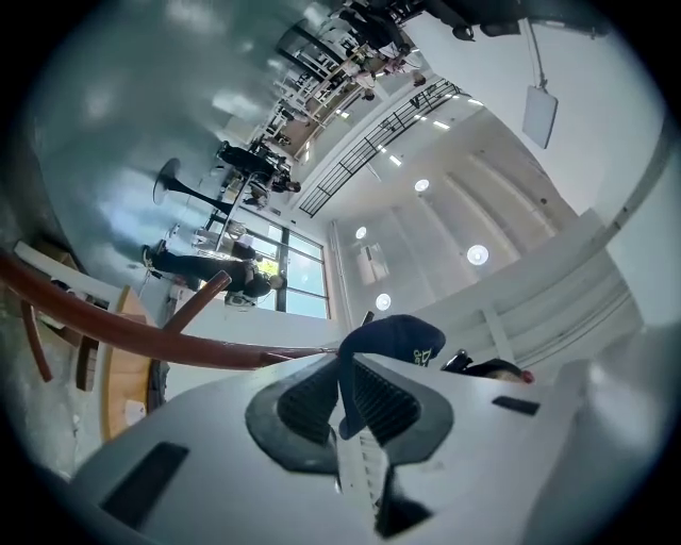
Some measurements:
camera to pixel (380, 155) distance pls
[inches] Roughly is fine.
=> 221
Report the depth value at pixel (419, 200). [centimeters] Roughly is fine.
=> 581
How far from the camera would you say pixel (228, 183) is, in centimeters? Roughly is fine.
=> 387
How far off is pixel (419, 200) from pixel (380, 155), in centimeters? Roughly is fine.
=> 245
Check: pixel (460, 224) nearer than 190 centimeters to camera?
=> no
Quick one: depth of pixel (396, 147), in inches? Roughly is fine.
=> 210
